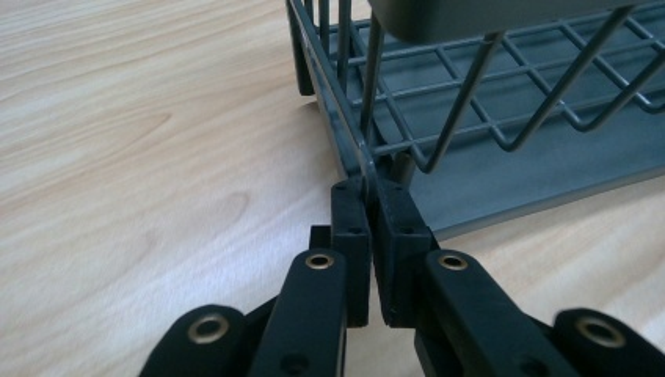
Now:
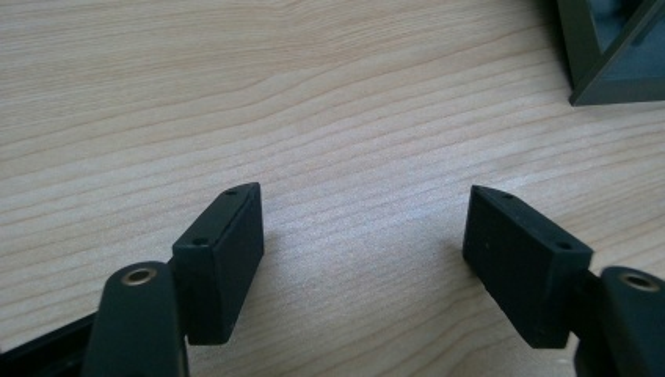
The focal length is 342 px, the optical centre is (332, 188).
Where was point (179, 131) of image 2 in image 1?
out of view
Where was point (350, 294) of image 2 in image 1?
out of view
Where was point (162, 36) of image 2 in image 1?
out of view
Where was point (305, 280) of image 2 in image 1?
out of view
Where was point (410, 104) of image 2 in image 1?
out of view
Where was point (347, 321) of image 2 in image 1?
out of view
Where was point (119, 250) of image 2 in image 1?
out of view
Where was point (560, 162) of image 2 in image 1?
out of view
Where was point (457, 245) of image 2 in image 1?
out of view
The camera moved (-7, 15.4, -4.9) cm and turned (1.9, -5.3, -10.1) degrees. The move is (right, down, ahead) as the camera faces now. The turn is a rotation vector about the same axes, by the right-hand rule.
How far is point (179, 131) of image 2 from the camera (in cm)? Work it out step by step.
Same point in image 1: out of view, so can't triangulate
Estimated depth ≈ 13.5 cm
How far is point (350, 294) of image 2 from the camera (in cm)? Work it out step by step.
Same point in image 1: out of view, so can't triangulate
Estimated depth ≈ 10.6 cm
